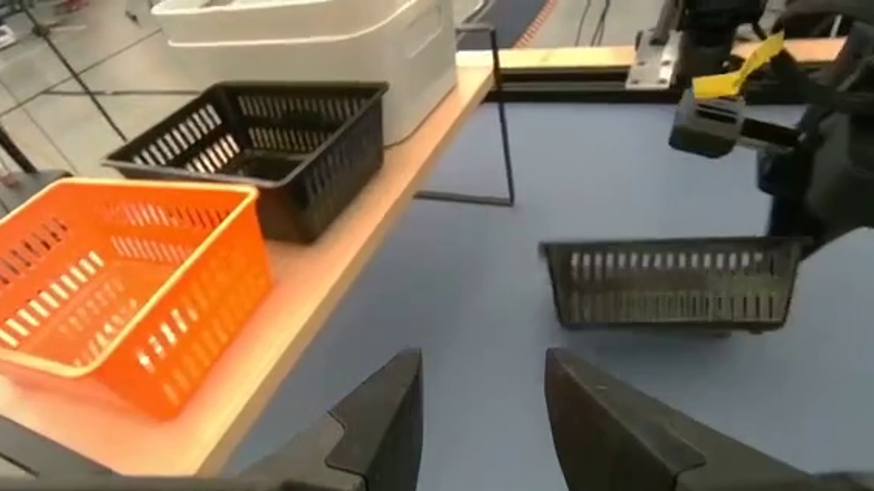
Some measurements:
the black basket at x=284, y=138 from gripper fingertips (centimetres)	32
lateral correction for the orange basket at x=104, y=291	left
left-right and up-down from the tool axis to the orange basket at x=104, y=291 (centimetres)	left 22, down 5
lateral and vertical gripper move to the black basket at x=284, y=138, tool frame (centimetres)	left 13, up 3
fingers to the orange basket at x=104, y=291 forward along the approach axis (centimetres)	19
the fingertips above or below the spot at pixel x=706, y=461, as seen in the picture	above
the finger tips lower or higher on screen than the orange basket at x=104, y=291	lower
